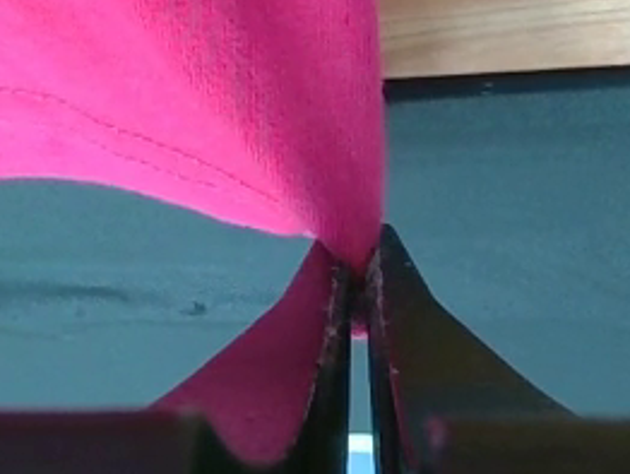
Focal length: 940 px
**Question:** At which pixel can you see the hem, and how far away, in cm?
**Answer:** (92, 147), 17.3cm

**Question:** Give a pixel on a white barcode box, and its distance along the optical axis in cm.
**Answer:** Not found.

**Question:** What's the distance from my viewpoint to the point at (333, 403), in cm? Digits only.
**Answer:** 8.9

